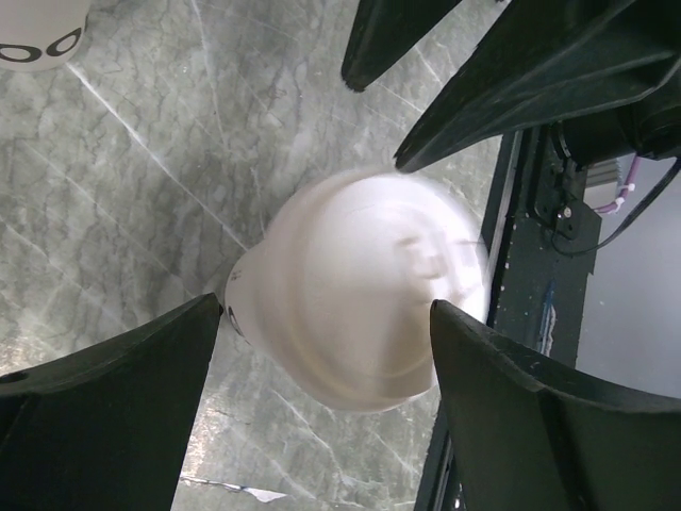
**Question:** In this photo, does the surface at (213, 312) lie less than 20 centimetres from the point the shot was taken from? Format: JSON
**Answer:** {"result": true}

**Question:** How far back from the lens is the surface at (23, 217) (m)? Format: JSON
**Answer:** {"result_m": 0.196}

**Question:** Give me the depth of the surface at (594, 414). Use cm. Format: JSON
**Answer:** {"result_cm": 5.4}

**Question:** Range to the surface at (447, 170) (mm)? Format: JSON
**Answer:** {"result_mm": 337}

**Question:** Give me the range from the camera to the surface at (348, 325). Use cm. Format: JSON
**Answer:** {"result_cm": 13.3}

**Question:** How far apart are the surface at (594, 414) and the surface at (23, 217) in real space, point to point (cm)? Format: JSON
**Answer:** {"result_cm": 23.6}

